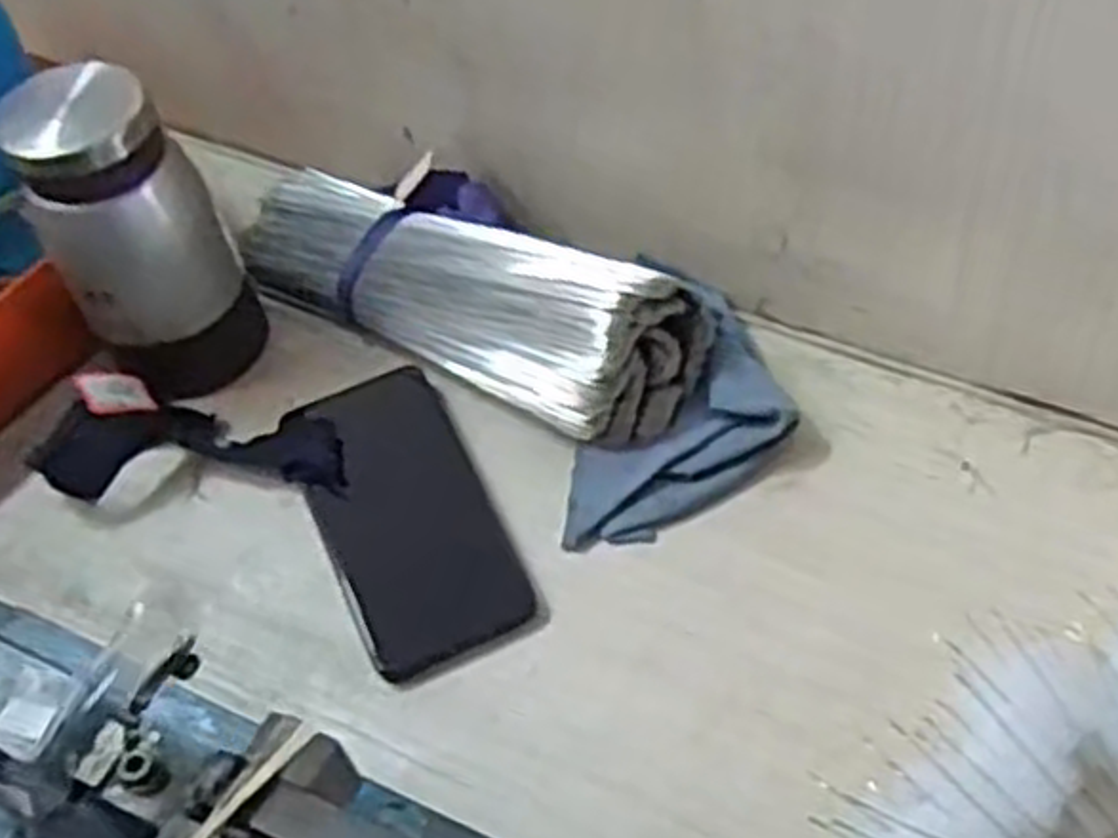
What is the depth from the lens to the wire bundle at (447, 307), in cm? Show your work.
Opposite edges: (239, 242), (699, 375)
Actual size across the view ≈ 24.6 cm
Size in the image = √((699 - 239)² + (375 - 242)²) = 479 px
Focal length ≈ 1240 px
Distance from the camera = focal length × actual size / size in the image = 1240 × 24.6 / 479 = 63.7 cm
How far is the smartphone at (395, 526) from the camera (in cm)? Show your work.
Opposite edges: (355, 384), (471, 656)
Actual size across the view ≈ 14.1 cm
Size in the image = √((471 - 355)² + (656 - 384)²) = 296 px
Distance from the camera = focal length × actual size / size in the image = 1240 × 14.1 / 296 = 59.1 cm
